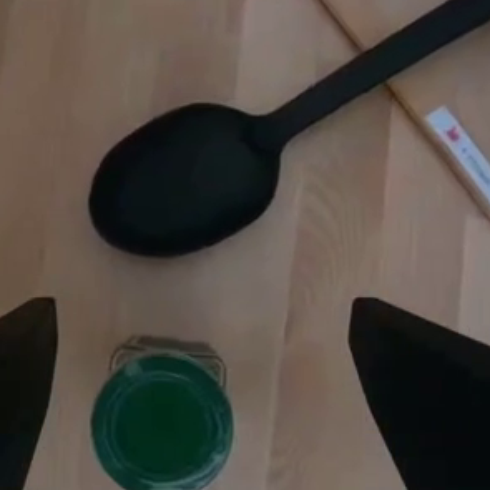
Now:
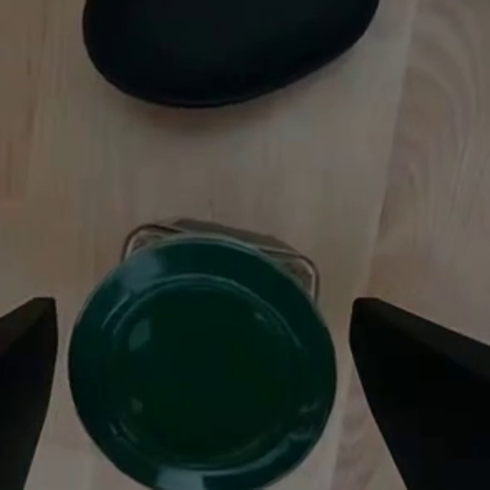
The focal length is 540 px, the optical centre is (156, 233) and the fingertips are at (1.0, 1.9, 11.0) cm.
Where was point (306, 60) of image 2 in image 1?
[231, 226]
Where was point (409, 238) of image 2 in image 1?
[305, 341]
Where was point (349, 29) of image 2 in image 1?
[258, 207]
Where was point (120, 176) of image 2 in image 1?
[106, 302]
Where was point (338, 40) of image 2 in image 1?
[251, 213]
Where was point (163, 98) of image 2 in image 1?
[139, 250]
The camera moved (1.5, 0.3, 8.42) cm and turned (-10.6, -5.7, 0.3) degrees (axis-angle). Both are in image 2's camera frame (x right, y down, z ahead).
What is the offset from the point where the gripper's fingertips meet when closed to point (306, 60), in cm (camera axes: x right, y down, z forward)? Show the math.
Same point in image 1: (231, 226)
Lens distortion: small
Corrected for the turn = (231, 226) rotated by (10.6, 5.7, -0.3) degrees = (289, 123)
Parallax in y = 123 - 60 = 63 px
Pixels from centre = 123 - 233 = -110 px
Depth = (focal length * move down - pixels from centre * move ahead) / parallax = (540 * 0.3 - (-110) * 8.42) / 63 = (162 - (-926.2)) / 63 = 1088.2 / 63 = 17.3 cm
Right of the camera = (x - centre x) * depth / focal length = (306 - 156) * 17.3 / 540 = 4.8 cm
Down from the camera = (y - centre y) * depth / focal length = (60 - 233) * 17.3 / 540 = -5.5 cm
From the fingertips = (right, down, depth) - fingertips = (4.8, -5.5, 17.3) - (1.0, 1.9, 11.0) = (3.8, -7.4, 6.3) cm
Would the fingertips close on that exact spot? no
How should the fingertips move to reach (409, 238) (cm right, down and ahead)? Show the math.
Same point in image 1: (305, 341)
Lens distortion: small
Corrected for the turn = (305, 341) rotated by (10.6, 5.7, -0.3) degrees = (361, 241)
Parallax in x = 361 - 409 = -48 px
Pixels from centre = 361 - 156 = 205 px
Depth = (focal length * move right - pixels from centre * move ahead) / parallax = (540 * 1.5 - 205 * 8.42) / (-48) = (810 - 1726.1) / (-48) = -916.1 / (-48) = 19.1 cm
Right of the camera = (x - centre x) * depth / focal length = (409 - 156) * 19.1 / 540 = 8.9 cm
Down from the camera = (y - centre y) * depth / focal length = (238 - 233) * 19.1 / 540 = 0.2 cm
From the fingertips = (right, down, depth) - fingertips = (8.9, 0.2, 19.1) - (1.0, 1.9, 11.0) = (7.9, -1.7, 8.1) cm
Would the fingertips close on that exact spot? no
